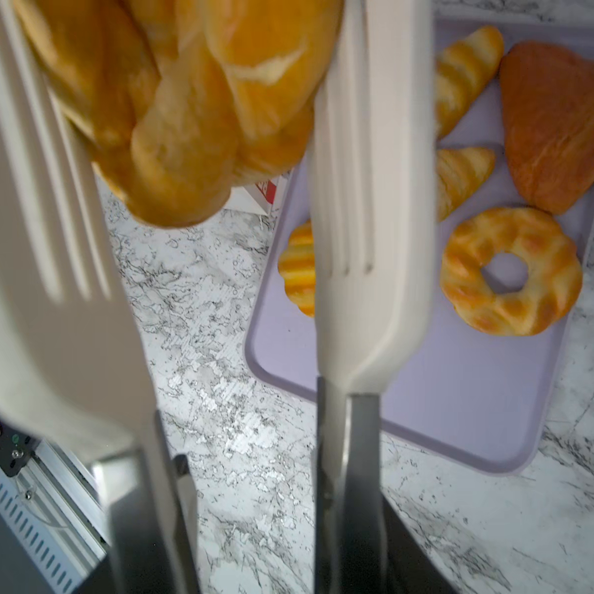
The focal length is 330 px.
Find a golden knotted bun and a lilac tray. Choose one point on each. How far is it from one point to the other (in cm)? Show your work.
Golden knotted bun: at (521, 231), depth: about 28.0 cm
Lilac tray: at (466, 399), depth: about 29.8 cm
Gap in the image plane: about 14.3 cm
Depth gap = 29.8 - 28.0 = 1.8 cm
Total distance = sqrt(gap in the image plane^2 + depth gap^2) = sqrt(14.3^2 + 1.8^2) = 14.4 cm
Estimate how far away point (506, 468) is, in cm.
28.2
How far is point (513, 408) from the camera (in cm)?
28.7
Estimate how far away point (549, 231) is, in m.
0.274
